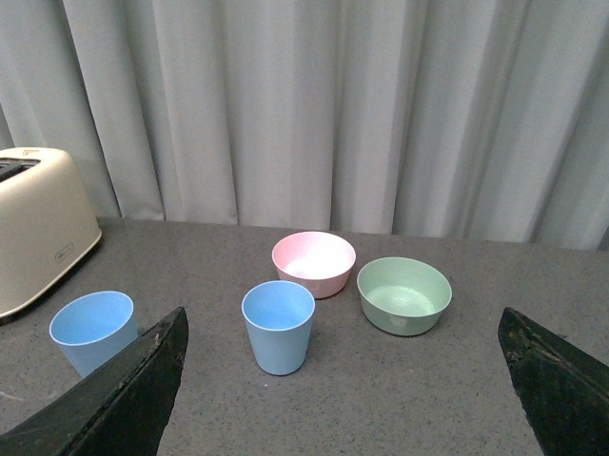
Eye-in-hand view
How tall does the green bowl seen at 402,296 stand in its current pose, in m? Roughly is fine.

0.05 m

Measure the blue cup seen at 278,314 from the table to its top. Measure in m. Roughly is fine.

0.08 m

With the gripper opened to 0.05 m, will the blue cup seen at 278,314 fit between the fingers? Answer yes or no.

no

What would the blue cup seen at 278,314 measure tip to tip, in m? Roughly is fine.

0.10 m

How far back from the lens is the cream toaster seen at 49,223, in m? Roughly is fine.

0.52 m

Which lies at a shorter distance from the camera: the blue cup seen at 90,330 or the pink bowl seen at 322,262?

the blue cup

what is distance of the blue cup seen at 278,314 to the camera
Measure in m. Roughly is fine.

0.44 m

